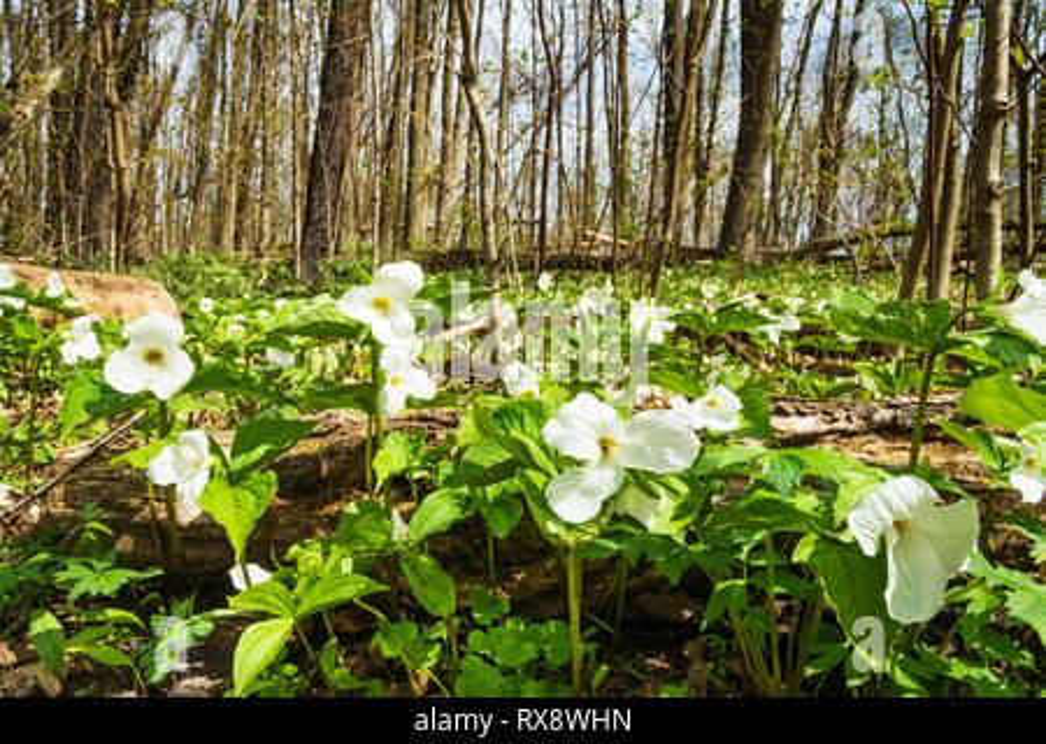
Lengthwise, the white trillium flower near (610,452) comes in at around 0.084 meters.
The width across the trillium petal near (914,580) works out to 0.032 meters.
The estimated distance from the trillium petal near (914,580) to the flower stem near (384,487) is 0.400 meters.
Comparing how far the flower stem near (384,487) and the white trillium flower near (610,452) are from the camera, the nearer is the white trillium flower.
